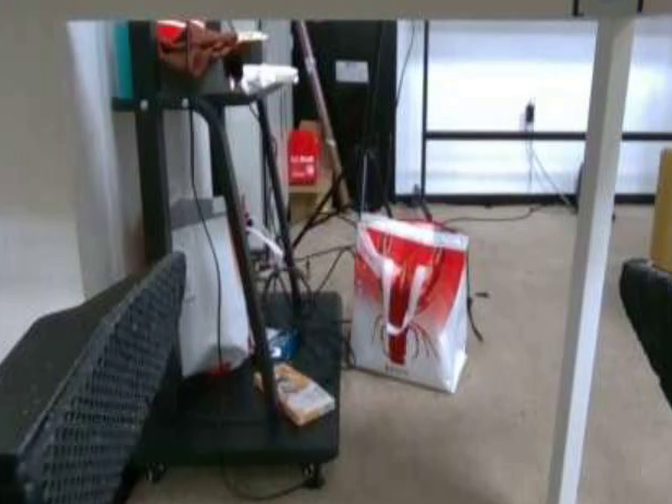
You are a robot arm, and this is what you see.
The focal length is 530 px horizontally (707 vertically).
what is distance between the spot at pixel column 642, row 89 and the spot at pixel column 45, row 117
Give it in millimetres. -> Measured point to point, the spot at pixel column 642, row 89 and the spot at pixel column 45, row 117 are 3010 millimetres apart.
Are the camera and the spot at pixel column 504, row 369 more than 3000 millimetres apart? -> no
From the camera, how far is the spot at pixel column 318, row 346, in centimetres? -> The range from the camera to the spot at pixel column 318, row 346 is 139 centimetres.
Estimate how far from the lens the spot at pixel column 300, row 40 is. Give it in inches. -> In camera coordinates, the spot at pixel column 300, row 40 has a depth of 109 inches.
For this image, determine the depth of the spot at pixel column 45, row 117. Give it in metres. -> The distance between the lens and the spot at pixel column 45, row 117 is 0.86 metres.
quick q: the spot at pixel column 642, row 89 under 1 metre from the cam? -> no
